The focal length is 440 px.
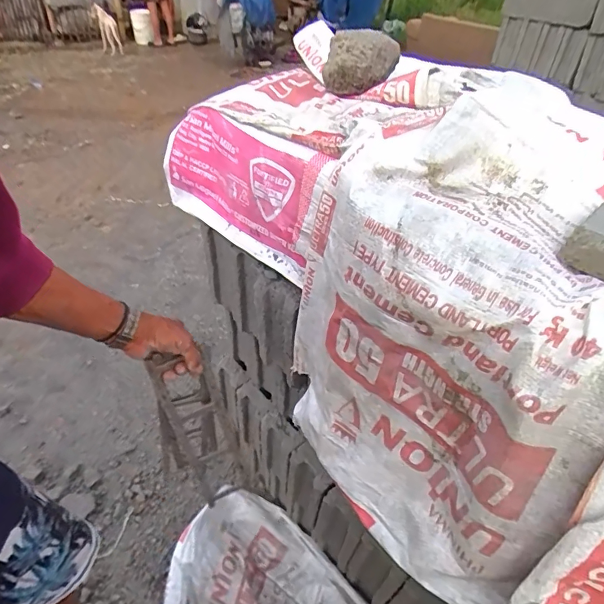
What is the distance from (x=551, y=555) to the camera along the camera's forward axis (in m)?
0.37

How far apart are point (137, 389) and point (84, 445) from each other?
249mm

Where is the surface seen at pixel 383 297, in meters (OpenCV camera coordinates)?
(0.084, -0.004, 0.453)

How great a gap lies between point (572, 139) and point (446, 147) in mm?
127

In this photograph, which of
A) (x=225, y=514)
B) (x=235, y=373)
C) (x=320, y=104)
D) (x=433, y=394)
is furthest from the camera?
(x=225, y=514)

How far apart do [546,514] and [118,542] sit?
1.16 metres

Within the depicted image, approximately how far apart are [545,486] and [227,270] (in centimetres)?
59.6

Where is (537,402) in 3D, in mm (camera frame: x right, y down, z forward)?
(191, 81, 359)

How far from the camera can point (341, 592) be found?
3.302ft

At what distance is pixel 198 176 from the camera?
0.73m

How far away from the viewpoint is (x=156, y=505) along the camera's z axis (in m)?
1.27

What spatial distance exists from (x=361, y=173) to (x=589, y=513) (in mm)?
364

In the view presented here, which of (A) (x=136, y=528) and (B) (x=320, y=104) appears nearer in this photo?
(B) (x=320, y=104)

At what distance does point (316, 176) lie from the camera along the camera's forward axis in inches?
20.68

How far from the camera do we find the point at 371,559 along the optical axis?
0.82m

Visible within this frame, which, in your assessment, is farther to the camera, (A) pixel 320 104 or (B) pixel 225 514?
(B) pixel 225 514

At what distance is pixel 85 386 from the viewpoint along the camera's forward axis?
162.7 cm

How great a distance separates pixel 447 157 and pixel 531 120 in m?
0.09

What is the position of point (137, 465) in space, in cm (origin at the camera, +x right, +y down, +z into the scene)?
(-50.6, 50.5, 137.0)

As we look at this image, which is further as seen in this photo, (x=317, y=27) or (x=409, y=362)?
(x=317, y=27)

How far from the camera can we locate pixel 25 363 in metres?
1.70

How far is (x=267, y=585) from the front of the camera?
44.08 inches

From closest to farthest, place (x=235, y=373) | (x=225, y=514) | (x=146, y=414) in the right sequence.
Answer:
(x=235, y=373)
(x=225, y=514)
(x=146, y=414)
